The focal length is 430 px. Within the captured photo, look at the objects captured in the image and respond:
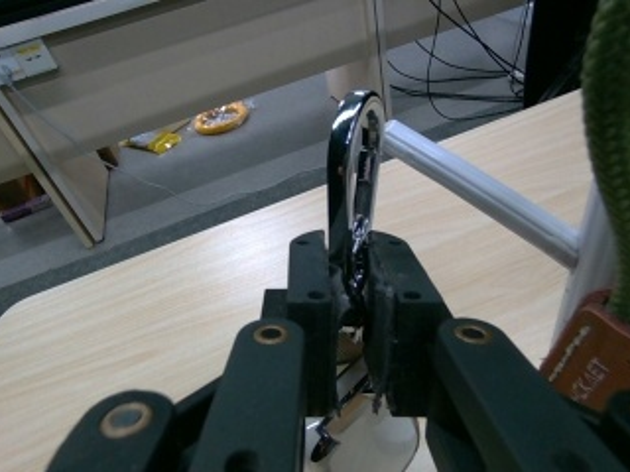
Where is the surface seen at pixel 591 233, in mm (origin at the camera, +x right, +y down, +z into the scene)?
(53, -1, 81)

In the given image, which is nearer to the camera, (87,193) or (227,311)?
(227,311)

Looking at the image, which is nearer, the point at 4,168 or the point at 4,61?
the point at 4,61

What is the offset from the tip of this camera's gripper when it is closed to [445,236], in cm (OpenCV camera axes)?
(8.4, -0.7, 18.9)

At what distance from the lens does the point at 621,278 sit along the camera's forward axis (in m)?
0.072

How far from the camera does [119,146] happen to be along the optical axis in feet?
6.997

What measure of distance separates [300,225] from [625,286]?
28.2 cm

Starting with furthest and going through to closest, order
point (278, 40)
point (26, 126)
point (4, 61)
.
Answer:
point (278, 40), point (26, 126), point (4, 61)

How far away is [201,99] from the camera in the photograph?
4.604ft

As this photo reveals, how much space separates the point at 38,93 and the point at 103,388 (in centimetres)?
125.2

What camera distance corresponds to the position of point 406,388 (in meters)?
0.077

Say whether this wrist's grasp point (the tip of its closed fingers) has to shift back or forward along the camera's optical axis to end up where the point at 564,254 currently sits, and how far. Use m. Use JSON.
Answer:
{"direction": "back", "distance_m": 0.024}

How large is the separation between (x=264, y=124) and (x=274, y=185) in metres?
0.556

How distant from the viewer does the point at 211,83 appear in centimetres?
138.7

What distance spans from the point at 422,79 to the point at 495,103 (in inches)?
15.43

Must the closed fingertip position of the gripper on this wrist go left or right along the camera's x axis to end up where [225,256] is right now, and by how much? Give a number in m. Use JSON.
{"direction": "left", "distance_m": 0.078}

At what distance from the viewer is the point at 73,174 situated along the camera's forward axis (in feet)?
4.842

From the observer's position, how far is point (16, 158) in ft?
4.144

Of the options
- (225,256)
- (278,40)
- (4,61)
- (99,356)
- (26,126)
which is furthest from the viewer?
(278,40)

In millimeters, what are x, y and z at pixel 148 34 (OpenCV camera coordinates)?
(-484, -587, 1232)

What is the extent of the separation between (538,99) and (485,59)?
2.204 ft

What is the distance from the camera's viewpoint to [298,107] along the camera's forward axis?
6.968ft

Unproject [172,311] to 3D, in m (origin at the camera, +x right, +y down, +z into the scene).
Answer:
(-0.099, 0.053, 0.296)

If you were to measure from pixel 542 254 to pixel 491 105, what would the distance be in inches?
60.85

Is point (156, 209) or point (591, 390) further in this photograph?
point (156, 209)

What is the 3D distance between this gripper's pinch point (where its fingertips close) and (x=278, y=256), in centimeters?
21.2

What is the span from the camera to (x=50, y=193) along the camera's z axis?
1355 millimetres
